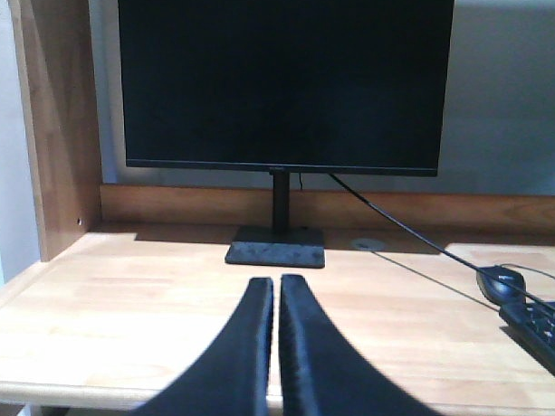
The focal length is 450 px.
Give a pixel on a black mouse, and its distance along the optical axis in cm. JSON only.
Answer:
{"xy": [502, 284], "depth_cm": 63.3}

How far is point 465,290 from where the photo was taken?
0.695m

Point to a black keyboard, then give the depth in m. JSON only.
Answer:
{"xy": [540, 333], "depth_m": 0.530}

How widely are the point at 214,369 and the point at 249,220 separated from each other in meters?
0.867

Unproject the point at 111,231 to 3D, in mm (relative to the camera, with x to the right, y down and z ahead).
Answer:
(-331, 46, 900)

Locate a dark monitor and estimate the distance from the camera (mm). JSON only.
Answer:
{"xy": [284, 80], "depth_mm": 730}

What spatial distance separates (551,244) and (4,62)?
1.018m

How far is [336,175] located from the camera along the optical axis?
0.918 meters

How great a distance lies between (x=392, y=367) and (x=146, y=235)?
1.810 ft

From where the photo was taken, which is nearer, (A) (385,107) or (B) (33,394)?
(B) (33,394)

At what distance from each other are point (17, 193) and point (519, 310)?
78.9 cm

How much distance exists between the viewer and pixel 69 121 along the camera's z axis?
31.28 inches

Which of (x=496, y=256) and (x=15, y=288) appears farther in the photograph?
(x=496, y=256)

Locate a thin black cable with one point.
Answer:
(395,222)

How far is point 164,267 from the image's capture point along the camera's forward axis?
0.745 meters

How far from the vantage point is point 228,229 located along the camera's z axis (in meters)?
0.923

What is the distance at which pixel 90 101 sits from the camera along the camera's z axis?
870 mm

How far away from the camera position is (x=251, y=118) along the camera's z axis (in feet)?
2.464

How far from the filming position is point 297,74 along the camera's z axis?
726mm

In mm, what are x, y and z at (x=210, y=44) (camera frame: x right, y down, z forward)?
(-108, -265, 720)

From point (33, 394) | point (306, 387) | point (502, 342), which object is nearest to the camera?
point (306, 387)
